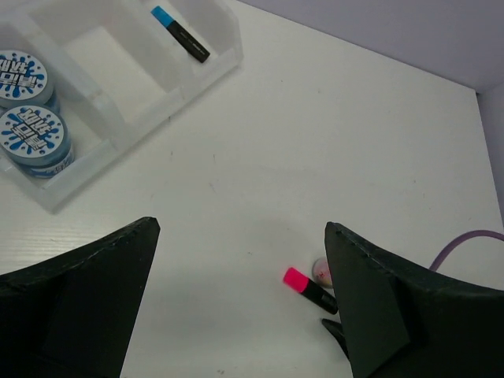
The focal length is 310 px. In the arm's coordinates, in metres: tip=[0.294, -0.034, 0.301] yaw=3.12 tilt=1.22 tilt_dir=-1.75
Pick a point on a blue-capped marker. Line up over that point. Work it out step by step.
Blue-capped marker: at (190, 43)
Spot straight below the gripper: (157, 265)
Gap right in the image ≈ 0.012 m
Gap up in the image ≈ 0.337 m
Image right, in the arm's axes = (cos(yaw), sin(yaw)) = (cos(3.12), sin(3.12)) = (-1.000, 0.022)
Image up, in the arm's axes = (-sin(yaw), cos(yaw)) = (-0.022, -1.000)
Move = gap right * image right + gap up * image up = 0.012 * (-1.000, 0.022) + 0.337 * (-0.022, -1.000) = (-0.019, -0.337) m
Target = tip + move = (0.294, -0.034) + (-0.019, -0.337) = (0.275, -0.371) m
Distance to move = sqrt((-0.019)^2 + (-0.337)^2) = 0.338 m
Lined up to begin with (within 0.02 m)? 0.338 >= 0.02, so no
